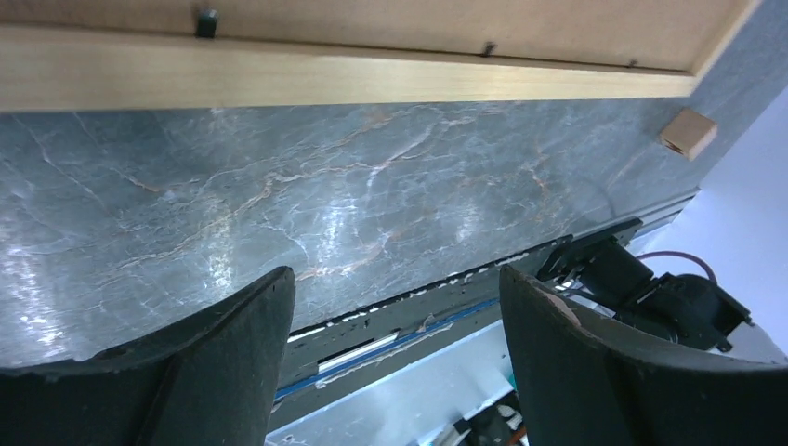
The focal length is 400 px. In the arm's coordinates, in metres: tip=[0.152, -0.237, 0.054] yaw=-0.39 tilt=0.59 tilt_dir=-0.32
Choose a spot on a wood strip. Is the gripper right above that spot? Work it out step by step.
Wood strip: pixel (72, 69)
Where the gripper would land: (333, 198)
Gap right in the image ≈ -0.060 m
Gap up in the image ≈ 0.079 m
Image right, in the arm's axes = (cos(yaw), sin(yaw)) = (cos(-0.39), sin(-0.39)) = (0.925, -0.380)
Image up, in the arm's axes = (-sin(yaw), cos(yaw)) = (0.380, 0.925)
Move = gap right × image right + gap up × image up = -0.060 × (0.925, -0.380) + 0.079 × (0.380, 0.925) = (-0.025, 0.096) m
Goal = tip + move = (0.152, -0.237) + (-0.025, 0.096) = (0.127, -0.141) m
Distance to move = √((-0.025)² + 0.096²) = 0.099 m
Lined up (within 0.02 m)? 0.099 ≥ 0.02, so no
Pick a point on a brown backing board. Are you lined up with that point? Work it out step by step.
Brown backing board: pixel (663, 32)
Where the gripper would land: (333, 198)
Gap right in the image ≈ 0.217 m
Gap up in the image ≈ 0.023 m
Image right, in the arm's axes = (cos(yaw), sin(yaw)) = (cos(-0.39), sin(-0.39)) = (0.925, -0.380)
Image up, in the arm's axes = (-sin(yaw), cos(yaw)) = (0.380, 0.925)
Move = gap right × image right + gap up × image up = 0.217 × (0.925, -0.380) + 0.023 × (0.380, 0.925) = (0.209, -0.061) m
Goal = tip + move = (0.152, -0.237) + (0.209, -0.061) = (0.361, -0.298) m
Distance to move = √(0.209² + (-0.061)²) = 0.218 m
Lined up (within 0.02 m)? 0.218 ≥ 0.02, so no
